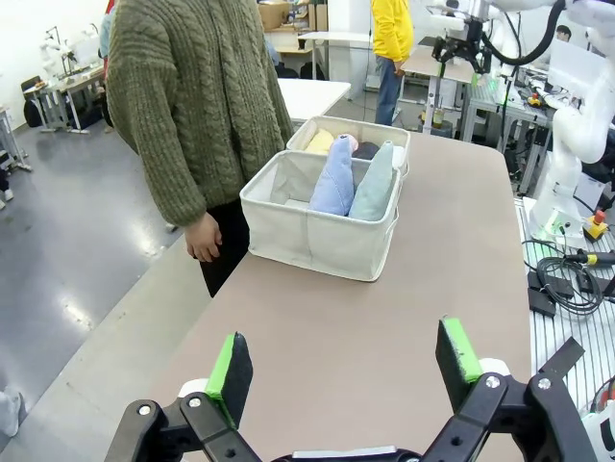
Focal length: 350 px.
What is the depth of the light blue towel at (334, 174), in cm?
72.3
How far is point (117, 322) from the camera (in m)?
1.615
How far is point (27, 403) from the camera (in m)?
1.197
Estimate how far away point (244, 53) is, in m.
0.712
